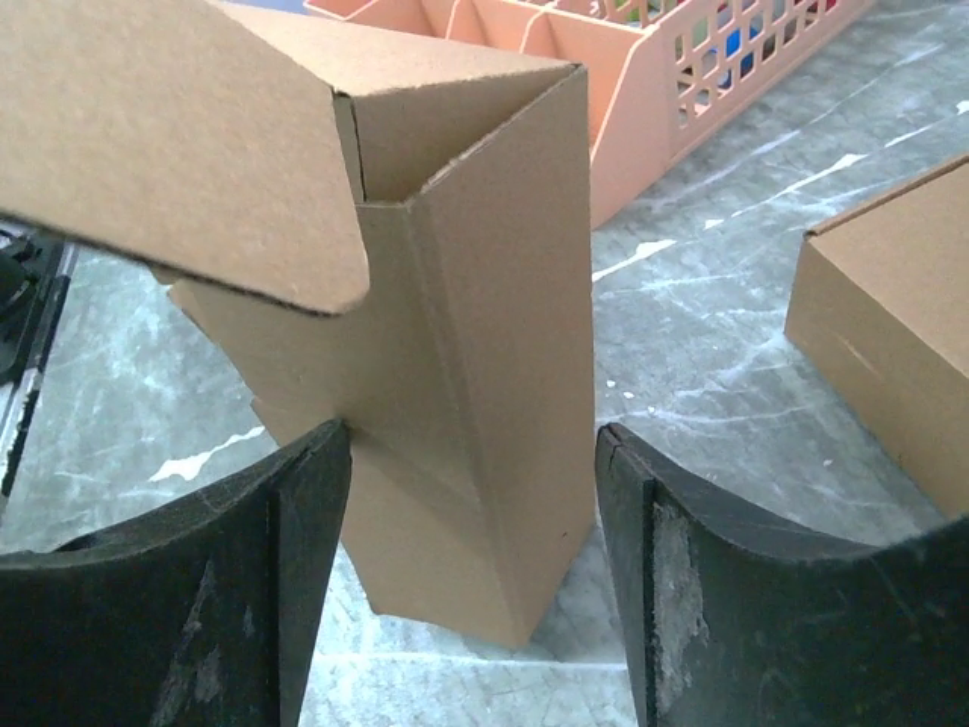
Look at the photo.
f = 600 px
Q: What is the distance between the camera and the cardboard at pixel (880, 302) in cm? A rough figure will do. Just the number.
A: 20
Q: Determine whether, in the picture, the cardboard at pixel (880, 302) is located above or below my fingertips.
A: above
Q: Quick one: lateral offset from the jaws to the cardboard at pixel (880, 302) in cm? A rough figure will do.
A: right by 14
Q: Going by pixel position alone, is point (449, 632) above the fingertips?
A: no
